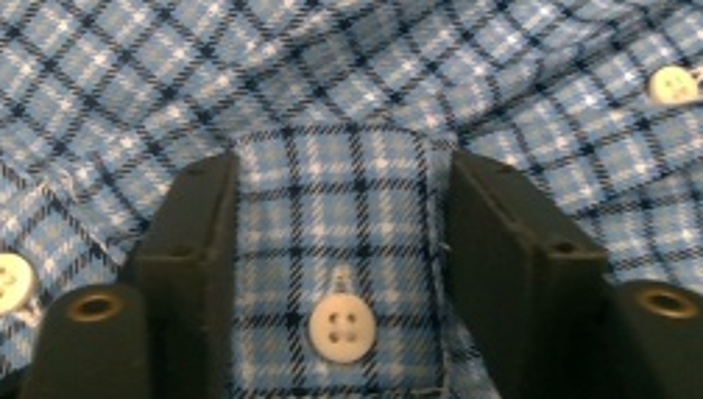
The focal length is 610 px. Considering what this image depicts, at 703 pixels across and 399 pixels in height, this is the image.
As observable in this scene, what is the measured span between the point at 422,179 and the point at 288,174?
2.3 centimetres

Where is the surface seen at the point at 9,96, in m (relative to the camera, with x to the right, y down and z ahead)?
(-0.065, -0.019, 0.108)

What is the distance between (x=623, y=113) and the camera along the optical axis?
0.13 meters

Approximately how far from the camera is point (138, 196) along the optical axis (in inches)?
4.10

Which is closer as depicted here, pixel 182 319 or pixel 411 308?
pixel 182 319

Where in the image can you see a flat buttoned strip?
[333,188]

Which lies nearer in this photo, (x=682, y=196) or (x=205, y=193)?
(x=205, y=193)

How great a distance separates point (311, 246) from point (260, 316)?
0.049 ft

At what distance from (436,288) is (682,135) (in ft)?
0.23

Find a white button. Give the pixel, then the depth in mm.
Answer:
(341, 327), 104 mm

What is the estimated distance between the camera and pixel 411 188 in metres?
0.10

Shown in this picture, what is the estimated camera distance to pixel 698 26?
0.14 meters

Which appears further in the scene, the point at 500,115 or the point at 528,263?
the point at 500,115

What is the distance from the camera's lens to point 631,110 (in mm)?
130

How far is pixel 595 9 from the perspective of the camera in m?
0.14

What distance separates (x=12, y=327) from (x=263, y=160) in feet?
0.16

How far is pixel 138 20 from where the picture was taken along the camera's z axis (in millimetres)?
110

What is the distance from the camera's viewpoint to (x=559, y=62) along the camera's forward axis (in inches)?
5.14

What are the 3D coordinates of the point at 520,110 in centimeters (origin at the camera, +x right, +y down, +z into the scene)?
(3.4, -1.8, 12.6)
